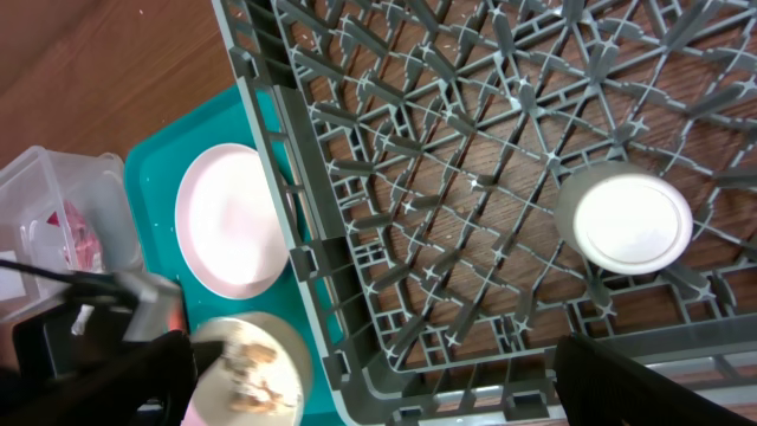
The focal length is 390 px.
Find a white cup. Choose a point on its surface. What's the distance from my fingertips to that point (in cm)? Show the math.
Where the fingertips would meet: at (374, 352), depth ≈ 9.5 cm
White cup: at (625, 223), depth ≈ 20.9 cm
Forward = object depth − fingertip depth = 20.9 − 9.5 = 11.4 cm
Right of the fingertips ≈ 13.7 cm
Down from the fingertips ≈ -2.8 cm
Total distance = √(forward² + right² + down²) = √(11.4² + 13.7² + (-2.8)²) = 18.0 cm
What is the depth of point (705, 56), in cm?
27.4
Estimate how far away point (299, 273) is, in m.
0.329
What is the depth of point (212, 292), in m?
0.504
